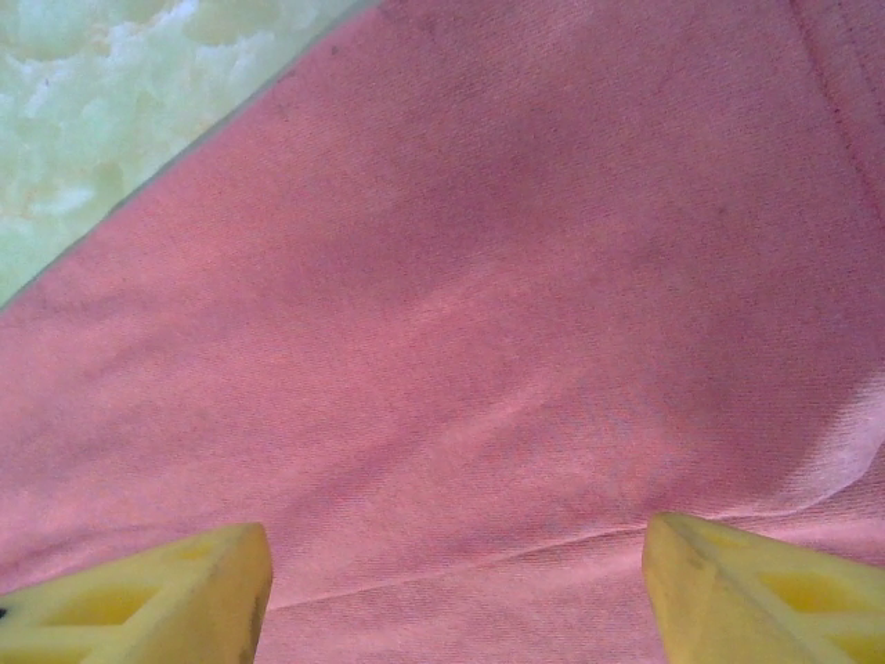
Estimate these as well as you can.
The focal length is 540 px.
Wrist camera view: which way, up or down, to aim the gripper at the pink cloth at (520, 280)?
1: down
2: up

2

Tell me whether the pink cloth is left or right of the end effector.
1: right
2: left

1

